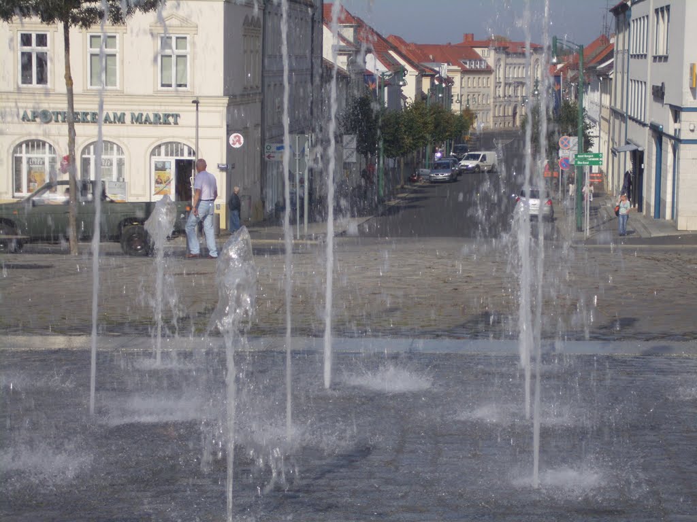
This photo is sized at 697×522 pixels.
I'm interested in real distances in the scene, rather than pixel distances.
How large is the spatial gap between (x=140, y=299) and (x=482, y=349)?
5939 mm

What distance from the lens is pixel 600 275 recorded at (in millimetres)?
19266

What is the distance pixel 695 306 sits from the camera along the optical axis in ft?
48.8

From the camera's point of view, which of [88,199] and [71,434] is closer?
[71,434]

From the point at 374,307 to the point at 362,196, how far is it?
46219mm

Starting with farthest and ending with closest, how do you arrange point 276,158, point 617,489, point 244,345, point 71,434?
point 276,158 → point 244,345 → point 71,434 → point 617,489

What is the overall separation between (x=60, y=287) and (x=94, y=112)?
901 inches

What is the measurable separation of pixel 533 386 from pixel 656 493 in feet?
10.4

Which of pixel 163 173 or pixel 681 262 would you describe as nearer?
pixel 681 262

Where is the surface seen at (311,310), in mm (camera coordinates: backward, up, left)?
(-14438, -655, 492)

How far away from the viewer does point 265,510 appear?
6.16 m

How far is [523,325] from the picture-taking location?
12.6 m

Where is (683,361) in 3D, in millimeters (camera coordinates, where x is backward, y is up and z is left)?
(-10734, -998, -3309)

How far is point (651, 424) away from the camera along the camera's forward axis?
26.8 ft

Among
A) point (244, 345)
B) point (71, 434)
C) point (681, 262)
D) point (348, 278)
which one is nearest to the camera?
point (71, 434)

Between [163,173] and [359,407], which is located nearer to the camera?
[359,407]

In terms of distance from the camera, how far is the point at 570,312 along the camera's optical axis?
1445 centimetres

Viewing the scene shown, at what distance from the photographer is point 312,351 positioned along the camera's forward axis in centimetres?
1122

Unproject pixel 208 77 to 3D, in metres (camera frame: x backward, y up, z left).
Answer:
(-37.53, 6.35, 4.83)

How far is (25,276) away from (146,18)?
22.1 metres

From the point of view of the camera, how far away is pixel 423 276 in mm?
18797

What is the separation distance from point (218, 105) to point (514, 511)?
32592mm

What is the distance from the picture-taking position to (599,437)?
784 cm
